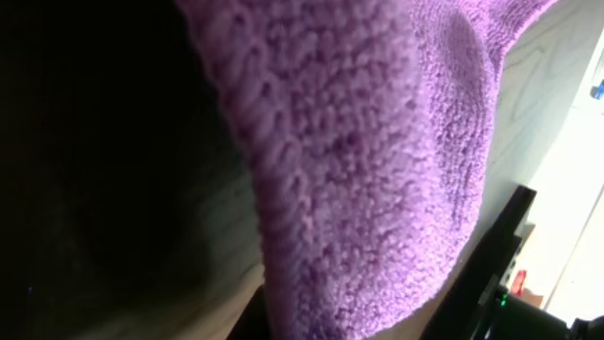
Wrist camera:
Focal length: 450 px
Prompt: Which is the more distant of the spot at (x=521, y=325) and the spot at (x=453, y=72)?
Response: the spot at (x=521, y=325)

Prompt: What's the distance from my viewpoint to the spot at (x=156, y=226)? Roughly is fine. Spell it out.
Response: three inches

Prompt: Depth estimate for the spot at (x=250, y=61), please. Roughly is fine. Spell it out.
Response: two inches

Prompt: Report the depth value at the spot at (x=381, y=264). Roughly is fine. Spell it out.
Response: three inches

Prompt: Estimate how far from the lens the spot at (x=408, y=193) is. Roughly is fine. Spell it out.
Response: three inches

